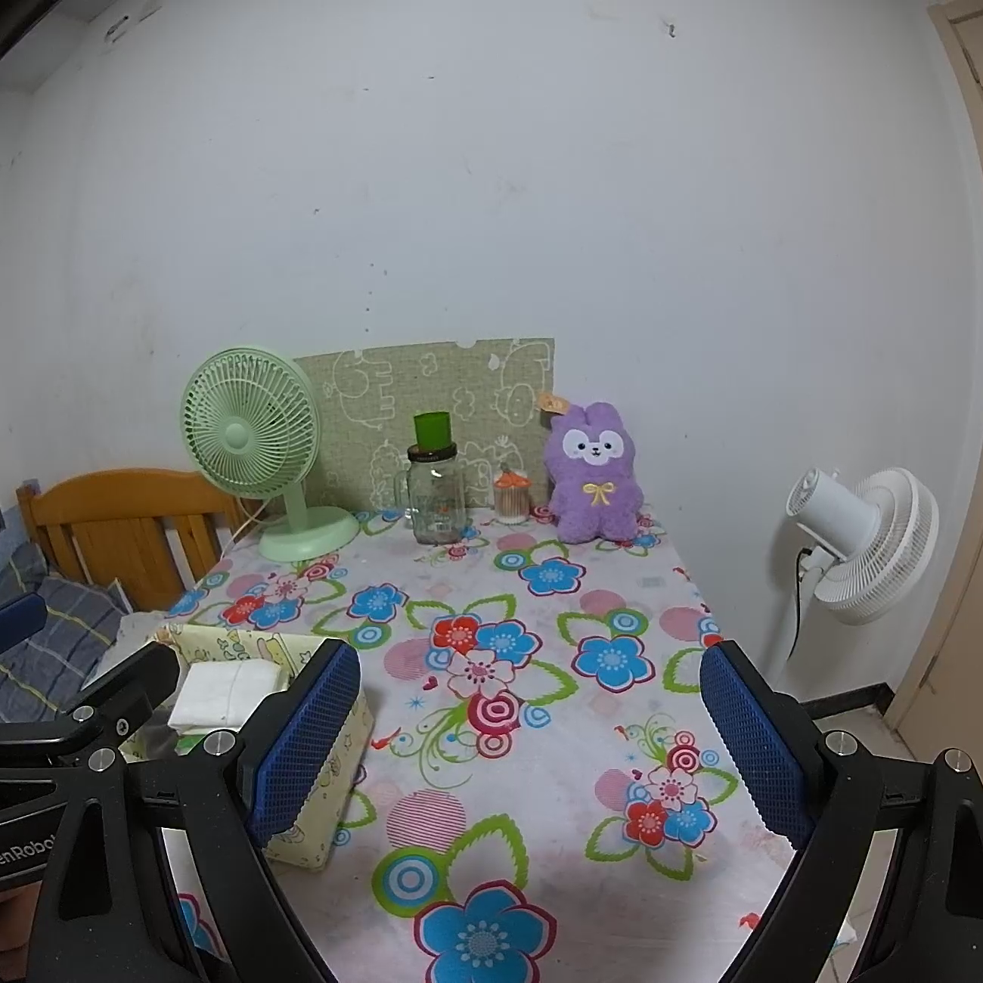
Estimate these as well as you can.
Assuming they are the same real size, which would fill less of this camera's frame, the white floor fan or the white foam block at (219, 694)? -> the white floor fan
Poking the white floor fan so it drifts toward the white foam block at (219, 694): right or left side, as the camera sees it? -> right
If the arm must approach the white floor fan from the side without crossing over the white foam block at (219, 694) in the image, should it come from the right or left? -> right
